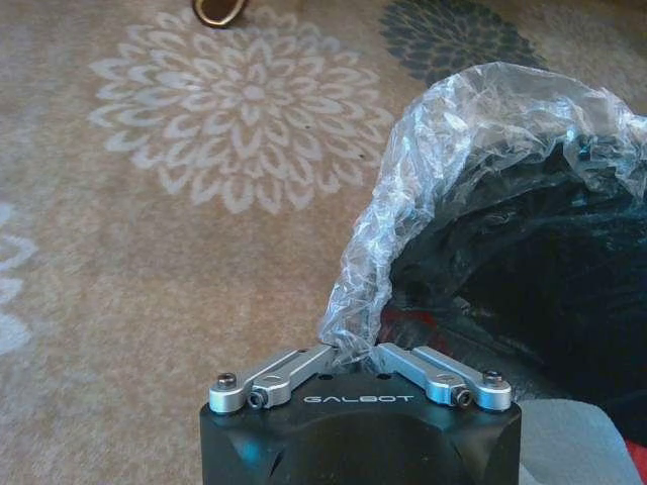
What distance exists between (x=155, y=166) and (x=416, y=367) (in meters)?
0.475

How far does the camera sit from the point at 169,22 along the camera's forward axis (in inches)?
25.75

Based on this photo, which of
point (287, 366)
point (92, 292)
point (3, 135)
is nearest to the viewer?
point (287, 366)

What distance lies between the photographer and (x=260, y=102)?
618 millimetres

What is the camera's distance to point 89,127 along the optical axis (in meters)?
0.526

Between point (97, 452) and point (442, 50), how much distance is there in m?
0.854

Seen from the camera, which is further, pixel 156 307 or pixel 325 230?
pixel 325 230

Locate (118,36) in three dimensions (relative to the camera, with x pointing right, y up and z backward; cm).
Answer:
(-32.2, 32.9, -61.4)

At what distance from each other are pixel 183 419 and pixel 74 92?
0.465 m

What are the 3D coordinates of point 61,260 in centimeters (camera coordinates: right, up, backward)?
(-29.4, -1.4, -43.9)

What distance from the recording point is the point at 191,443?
388 millimetres

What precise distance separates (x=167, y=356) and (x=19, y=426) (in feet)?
0.447

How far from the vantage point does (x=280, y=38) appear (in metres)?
0.698

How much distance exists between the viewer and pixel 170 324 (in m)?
0.435

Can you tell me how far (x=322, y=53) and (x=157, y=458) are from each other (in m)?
0.658

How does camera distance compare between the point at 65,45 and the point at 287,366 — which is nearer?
the point at 287,366

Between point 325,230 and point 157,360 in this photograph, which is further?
point 325,230

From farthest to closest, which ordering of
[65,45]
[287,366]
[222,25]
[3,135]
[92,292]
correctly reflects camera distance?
[222,25] > [65,45] > [3,135] > [92,292] > [287,366]

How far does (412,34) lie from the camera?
797 mm

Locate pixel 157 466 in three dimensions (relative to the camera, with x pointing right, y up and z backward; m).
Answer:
(-0.159, -0.206, -0.372)

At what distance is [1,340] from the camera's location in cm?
39.1

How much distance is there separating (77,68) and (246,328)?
45.5 cm

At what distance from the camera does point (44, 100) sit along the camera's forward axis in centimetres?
53.0
